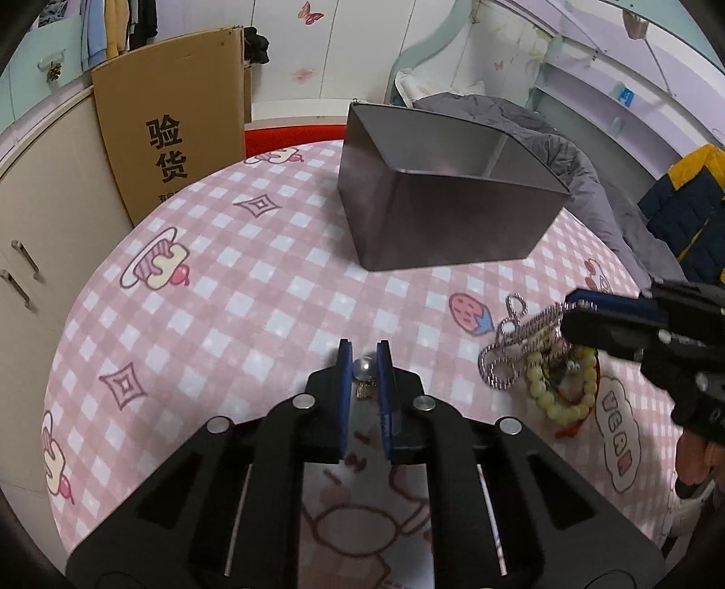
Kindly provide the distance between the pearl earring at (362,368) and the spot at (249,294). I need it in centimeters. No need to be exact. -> It comes to 7 cm.
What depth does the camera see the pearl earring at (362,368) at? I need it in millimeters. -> Its depth is about 125 mm.
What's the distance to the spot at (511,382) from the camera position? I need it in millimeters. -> Depth: 133 mm.
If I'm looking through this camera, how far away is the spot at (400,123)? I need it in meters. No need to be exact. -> The camera is 0.18 m from the spot at (400,123).
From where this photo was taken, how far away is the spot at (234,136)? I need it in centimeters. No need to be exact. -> Somewhere near 68 cm.
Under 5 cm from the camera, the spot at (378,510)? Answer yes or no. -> No
